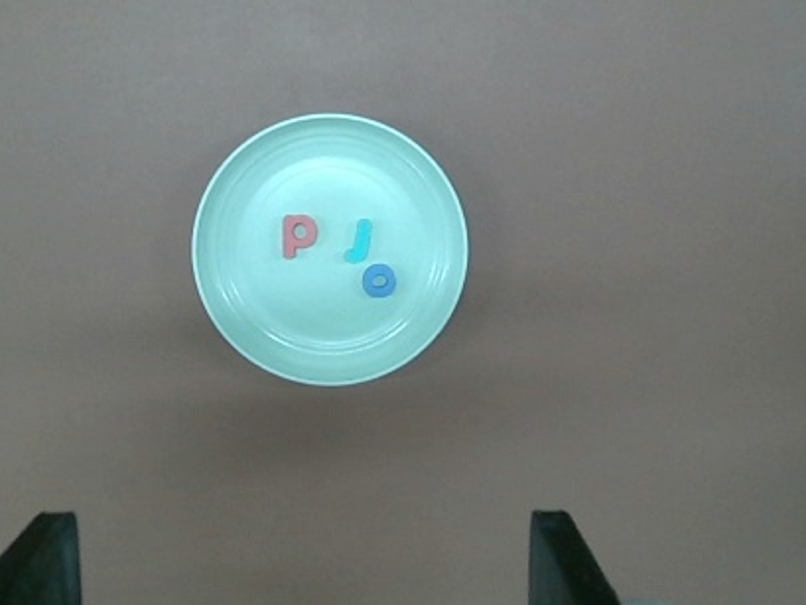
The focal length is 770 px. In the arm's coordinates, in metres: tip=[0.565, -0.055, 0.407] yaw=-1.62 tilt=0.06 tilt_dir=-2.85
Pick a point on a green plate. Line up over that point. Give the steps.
Green plate: pixel (330, 239)
Going straight down, the gripper lands at: (329, 242)
Gap right in the image ≈ 0.000 m
Gap up in the image ≈ 0.002 m
Image right, in the arm's axes = (cos(yaw), sin(yaw)) = (cos(-1.62), sin(-1.62)) = (-0.049, -0.999)
Image up, in the arm's axes = (-sin(yaw), cos(yaw)) = (0.999, -0.049)
Move = gap right × image right + gap up × image up = 0.000 × (-0.049, -0.999) + 0.002 × (0.999, -0.049) = (0.002, 0.000) m
Target = tip + move = (0.565, -0.055) + (0.002, 0.000) = (0.567, -0.055) m
Length of the move = √(0.002² + 0.000²) = 0.002 m
Lined up to begin with (within 0.02 m)? 0.002 < 0.02, so yes
